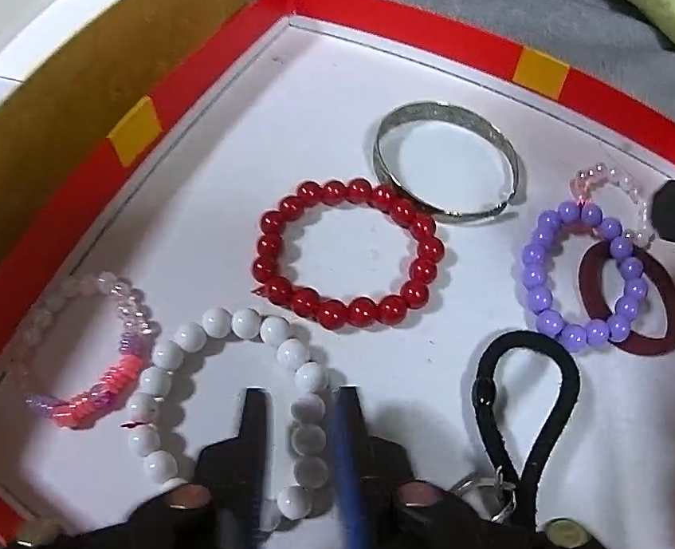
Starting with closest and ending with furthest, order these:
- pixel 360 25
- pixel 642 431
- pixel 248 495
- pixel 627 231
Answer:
pixel 248 495 → pixel 642 431 → pixel 627 231 → pixel 360 25

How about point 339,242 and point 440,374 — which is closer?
point 440,374

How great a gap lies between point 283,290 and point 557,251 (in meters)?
0.106

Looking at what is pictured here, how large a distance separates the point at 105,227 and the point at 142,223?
15mm

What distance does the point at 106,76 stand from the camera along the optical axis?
0.564 feet

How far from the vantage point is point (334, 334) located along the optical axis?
15.3cm

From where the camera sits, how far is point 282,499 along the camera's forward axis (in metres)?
0.122

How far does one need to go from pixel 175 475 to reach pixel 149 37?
7.07 inches

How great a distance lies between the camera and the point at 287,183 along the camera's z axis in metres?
0.185

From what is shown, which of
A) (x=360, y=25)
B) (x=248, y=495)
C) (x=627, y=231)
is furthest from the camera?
(x=360, y=25)

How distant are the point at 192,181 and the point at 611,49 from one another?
0.311m

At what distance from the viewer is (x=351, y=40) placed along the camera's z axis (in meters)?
0.239

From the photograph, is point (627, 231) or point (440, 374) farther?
point (627, 231)

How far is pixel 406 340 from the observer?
0.505 feet

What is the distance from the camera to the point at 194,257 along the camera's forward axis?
167 mm

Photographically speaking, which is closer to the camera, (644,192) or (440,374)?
(440,374)

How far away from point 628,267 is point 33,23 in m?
0.339

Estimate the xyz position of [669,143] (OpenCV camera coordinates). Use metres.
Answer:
(0.171, -0.066, 0.201)

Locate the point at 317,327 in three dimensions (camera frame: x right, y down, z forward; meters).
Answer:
(-0.006, 0.017, 0.154)

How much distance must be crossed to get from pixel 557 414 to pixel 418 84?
6.54 inches

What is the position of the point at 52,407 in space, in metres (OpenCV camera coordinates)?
(-0.089, 0.042, 0.131)

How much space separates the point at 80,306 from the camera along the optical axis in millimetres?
153

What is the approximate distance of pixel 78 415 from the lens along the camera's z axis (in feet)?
0.432
